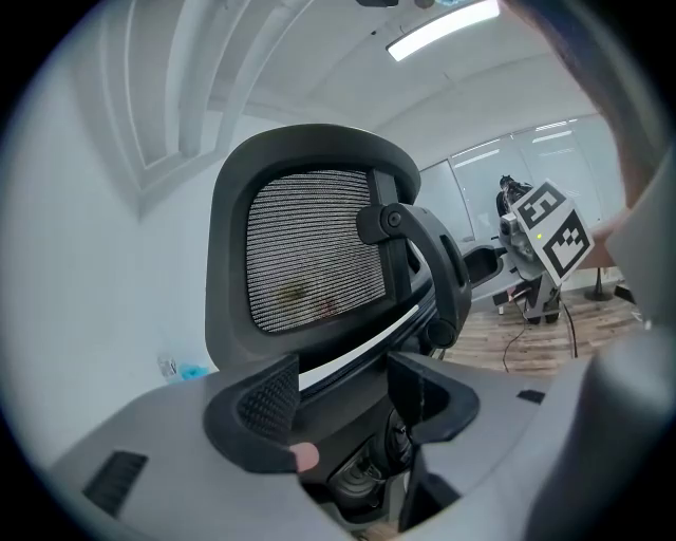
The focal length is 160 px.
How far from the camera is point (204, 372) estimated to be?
0.611 m

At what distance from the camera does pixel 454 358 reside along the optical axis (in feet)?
3.974

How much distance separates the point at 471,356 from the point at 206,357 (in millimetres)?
2029

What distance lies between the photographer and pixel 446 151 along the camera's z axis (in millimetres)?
1821

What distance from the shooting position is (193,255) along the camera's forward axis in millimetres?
674

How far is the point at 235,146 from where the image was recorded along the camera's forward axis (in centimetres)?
82.5

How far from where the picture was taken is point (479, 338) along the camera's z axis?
1.295 m

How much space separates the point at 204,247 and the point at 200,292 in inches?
9.52

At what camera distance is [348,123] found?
1918mm

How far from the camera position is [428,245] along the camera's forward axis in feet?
0.380

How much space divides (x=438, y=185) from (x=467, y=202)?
504 millimetres

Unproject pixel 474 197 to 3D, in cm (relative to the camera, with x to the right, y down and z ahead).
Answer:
(200.1, -110.9, 181.9)

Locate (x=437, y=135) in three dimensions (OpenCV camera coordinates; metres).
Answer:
(1.530, -2.126, 1.801)

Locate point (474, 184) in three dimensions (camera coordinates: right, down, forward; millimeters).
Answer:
(2006, -1300, 1771)

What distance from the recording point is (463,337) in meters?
1.435
